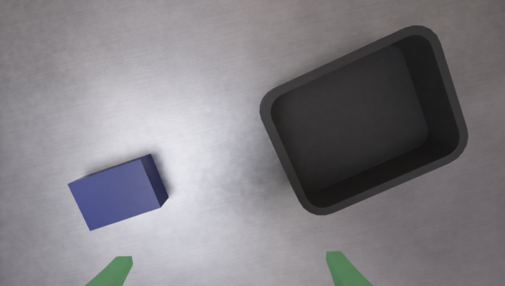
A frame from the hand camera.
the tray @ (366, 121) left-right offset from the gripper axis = 8 cm to the right.
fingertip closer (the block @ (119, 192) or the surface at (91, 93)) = The block @ (119, 192).
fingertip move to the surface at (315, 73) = 4 cm to the right; 8 cm up; 4 cm forward.
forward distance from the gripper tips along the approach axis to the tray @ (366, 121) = 6 cm.
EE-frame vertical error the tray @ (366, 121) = 5 cm up.
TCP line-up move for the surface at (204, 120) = 2 cm to the left; 5 cm up.
